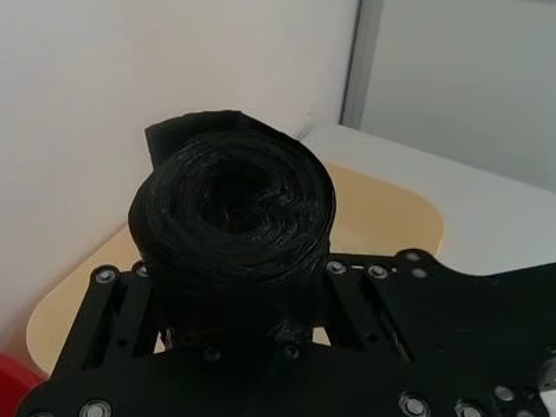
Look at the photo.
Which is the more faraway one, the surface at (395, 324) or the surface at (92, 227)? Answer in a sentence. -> In this photo, of the surface at (395, 324) and the surface at (92, 227), the more distant one is the surface at (92, 227).
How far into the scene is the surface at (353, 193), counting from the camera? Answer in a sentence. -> The estimated depth of the surface at (353, 193) from the camera is 663 mm.
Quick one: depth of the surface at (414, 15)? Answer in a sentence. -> The z-distance from the camera to the surface at (414, 15) is 920 mm.
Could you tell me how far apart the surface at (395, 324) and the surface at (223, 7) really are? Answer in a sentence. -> The distance separating the surface at (395, 324) and the surface at (223, 7) is roughly 453 mm.
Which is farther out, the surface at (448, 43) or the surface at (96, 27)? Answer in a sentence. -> Of the two, the surface at (448, 43) and the surface at (96, 27), the farther is the surface at (448, 43).
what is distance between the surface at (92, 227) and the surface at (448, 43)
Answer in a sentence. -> From the surface at (92, 227) to the surface at (448, 43) it is 698 mm.
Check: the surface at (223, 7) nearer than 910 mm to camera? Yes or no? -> yes
